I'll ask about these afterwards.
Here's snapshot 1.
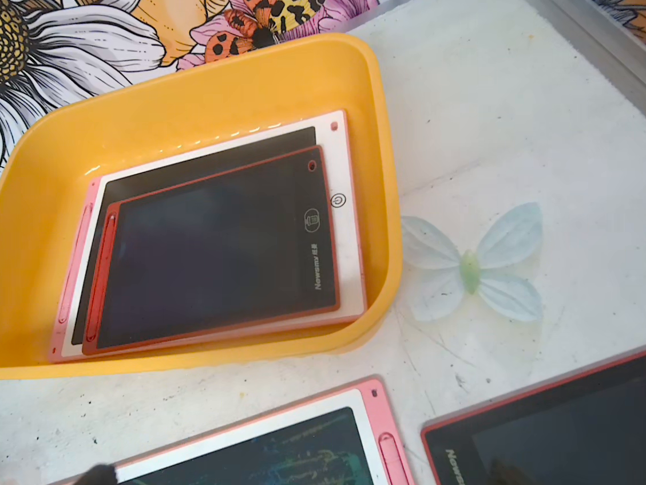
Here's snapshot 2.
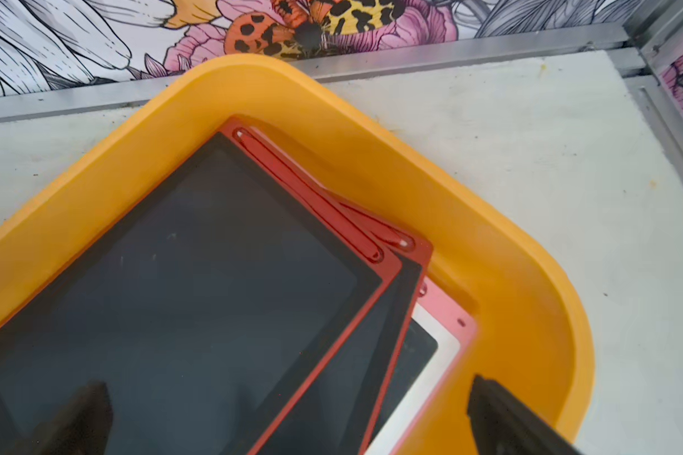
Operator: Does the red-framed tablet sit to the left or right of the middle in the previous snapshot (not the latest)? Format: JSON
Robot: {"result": "left"}
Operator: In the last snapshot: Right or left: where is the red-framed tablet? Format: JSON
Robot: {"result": "left"}
